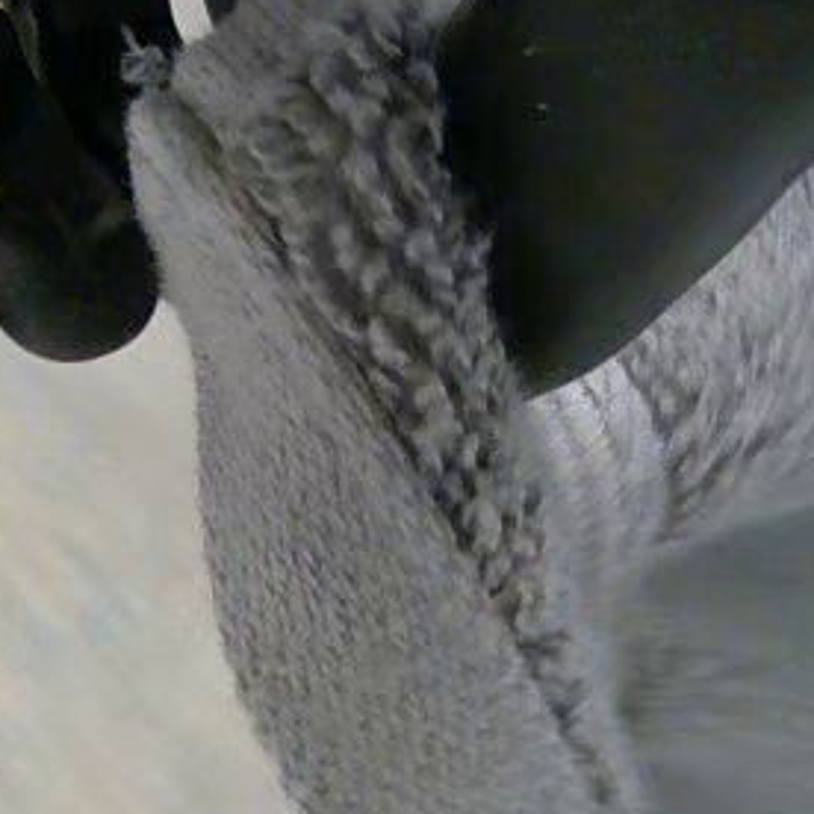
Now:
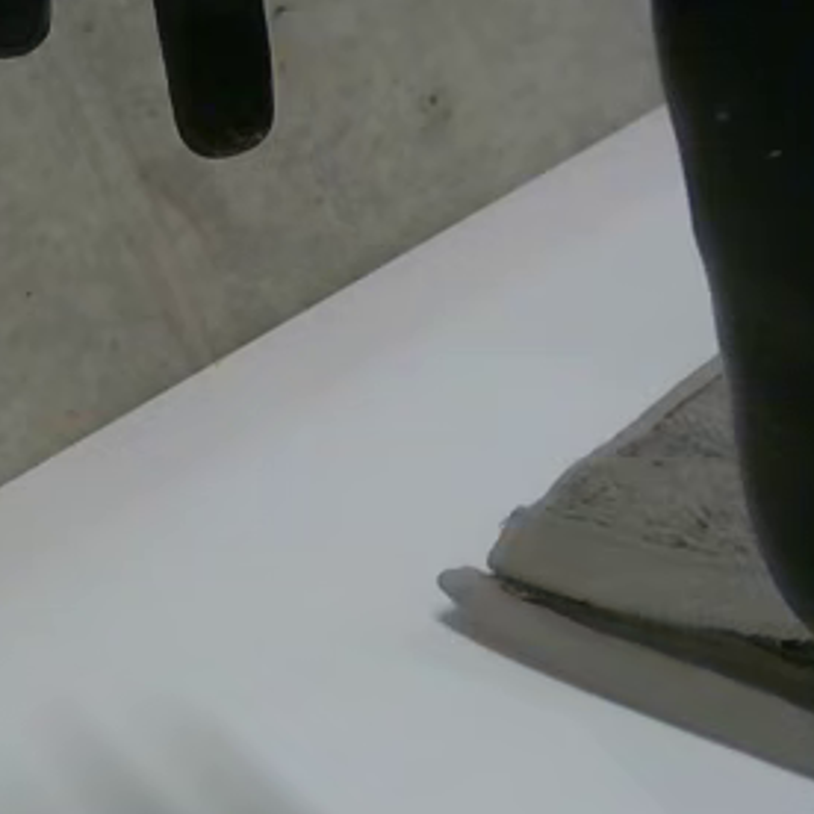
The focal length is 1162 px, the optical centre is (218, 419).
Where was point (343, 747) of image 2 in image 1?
out of view
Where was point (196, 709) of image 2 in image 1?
out of view
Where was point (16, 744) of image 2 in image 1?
out of view
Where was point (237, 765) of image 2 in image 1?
out of view
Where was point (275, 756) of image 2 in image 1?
out of view
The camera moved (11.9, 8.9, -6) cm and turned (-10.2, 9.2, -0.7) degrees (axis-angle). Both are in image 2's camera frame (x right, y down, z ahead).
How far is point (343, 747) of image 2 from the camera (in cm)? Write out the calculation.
Same point in image 1: out of view, so can't triangulate
Depth ≈ 31.4 cm
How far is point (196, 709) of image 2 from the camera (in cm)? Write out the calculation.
Same point in image 1: out of view, so can't triangulate
Depth ≈ 36.1 cm
